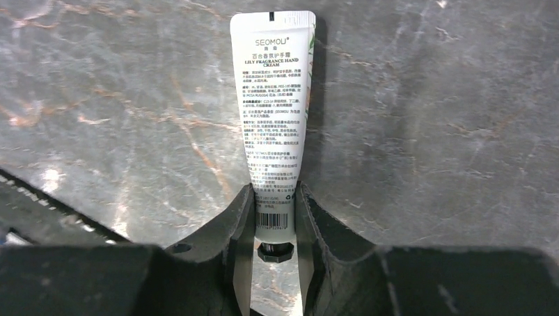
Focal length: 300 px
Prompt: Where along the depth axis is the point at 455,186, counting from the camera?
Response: roughly 139 millimeters

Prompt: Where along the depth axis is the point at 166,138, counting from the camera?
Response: roughly 176 millimeters

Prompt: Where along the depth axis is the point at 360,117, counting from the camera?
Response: roughly 143 millimeters

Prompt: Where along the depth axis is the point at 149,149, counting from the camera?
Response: roughly 182 millimeters

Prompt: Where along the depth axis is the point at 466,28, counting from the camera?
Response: roughly 122 millimeters

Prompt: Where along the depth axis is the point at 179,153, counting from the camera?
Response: roughly 176 millimeters

